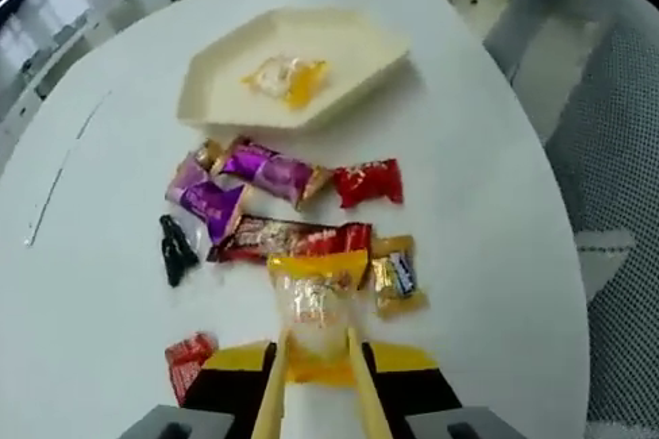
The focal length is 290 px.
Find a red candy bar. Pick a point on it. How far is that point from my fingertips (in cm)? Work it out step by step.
Where the fingertips would meet: at (310, 331), depth ≈ 12.4 cm
Red candy bar: at (358, 184), depth ≈ 17.0 cm
Forward = object depth − fingertip depth = 17.0 − 12.4 = 4.6 cm
Right of the fingertips ≈ 2.8 cm
Down from the fingertips ≈ -7.3 cm
Distance = √(forward² + right² + down²) = √(4.6² + 2.8² + (-7.3)²) = 9.1 cm
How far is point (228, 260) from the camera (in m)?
0.17
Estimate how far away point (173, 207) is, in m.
0.21
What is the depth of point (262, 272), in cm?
16.9
